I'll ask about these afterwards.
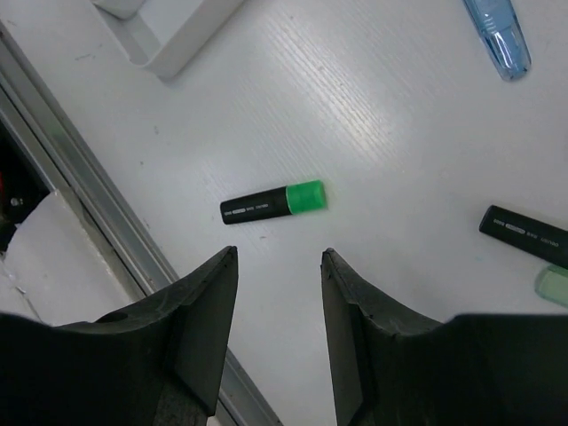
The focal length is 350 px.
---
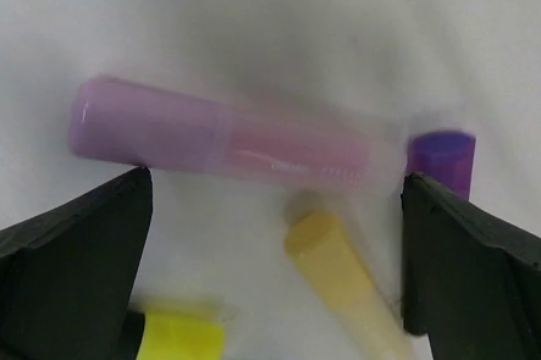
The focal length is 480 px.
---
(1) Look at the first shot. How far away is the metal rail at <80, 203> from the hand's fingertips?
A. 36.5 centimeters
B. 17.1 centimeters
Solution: A
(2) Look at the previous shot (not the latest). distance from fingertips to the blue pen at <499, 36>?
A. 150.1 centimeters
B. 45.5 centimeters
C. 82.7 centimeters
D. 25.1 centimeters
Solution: D
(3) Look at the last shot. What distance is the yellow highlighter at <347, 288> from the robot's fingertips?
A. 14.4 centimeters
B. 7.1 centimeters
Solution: B
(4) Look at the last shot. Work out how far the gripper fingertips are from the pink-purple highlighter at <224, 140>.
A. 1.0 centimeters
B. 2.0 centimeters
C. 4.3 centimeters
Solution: B
